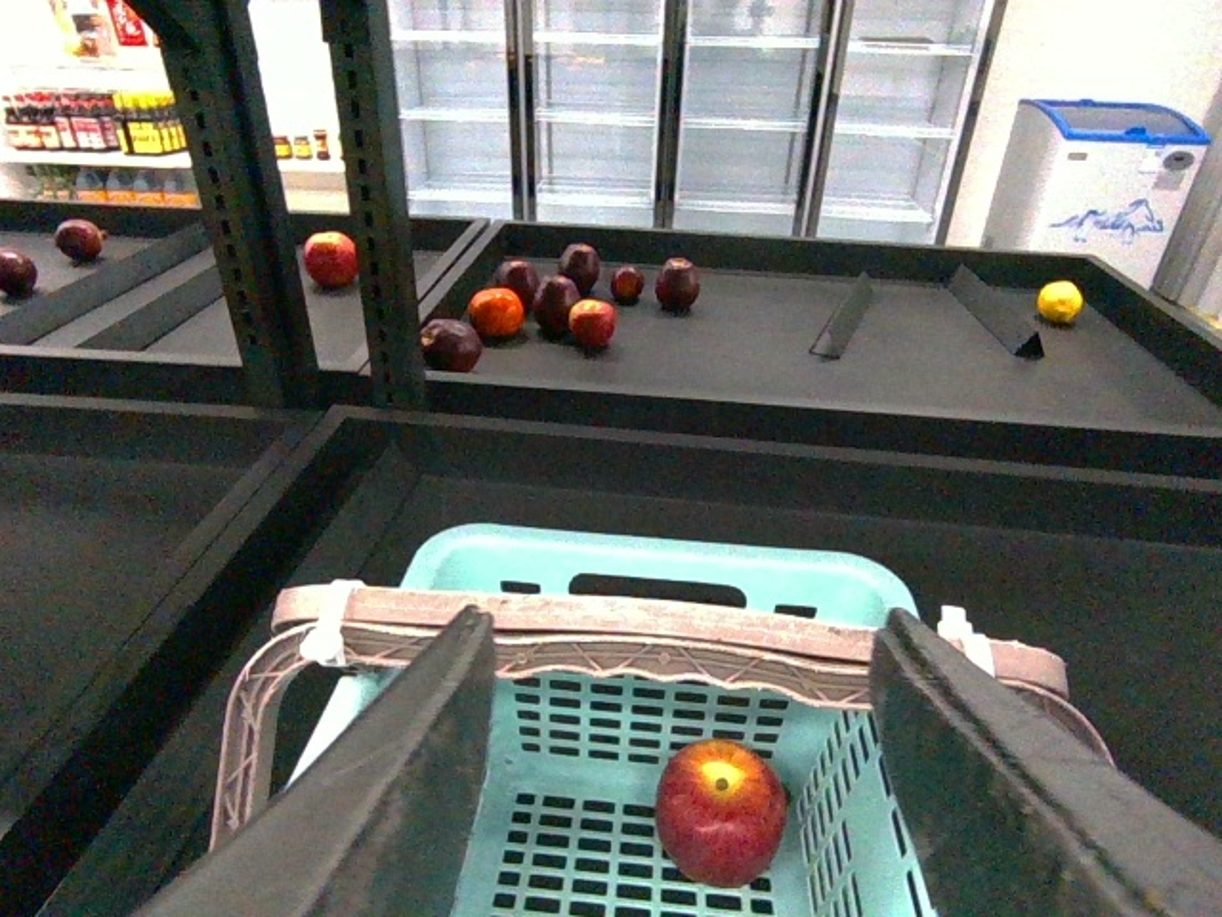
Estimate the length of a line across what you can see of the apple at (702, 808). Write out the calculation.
Real size ≈ 7.6 cm
Opposite edges: (657, 797), (783, 829)
Apparent size = √((783 - 657)² + (829 - 797)²) = 130 px
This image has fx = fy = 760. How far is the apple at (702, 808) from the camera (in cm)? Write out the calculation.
Depth = focal length · real size / apparent size = 760 · 7.6 / 130 = 44.4 cm
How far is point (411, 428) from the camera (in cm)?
84.0
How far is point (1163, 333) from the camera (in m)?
1.232
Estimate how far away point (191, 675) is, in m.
0.581
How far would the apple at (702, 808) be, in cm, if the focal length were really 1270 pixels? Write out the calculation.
Depth = focal length · real size / apparent size = 1270 · 7.6 / 130 = 74.2 cm
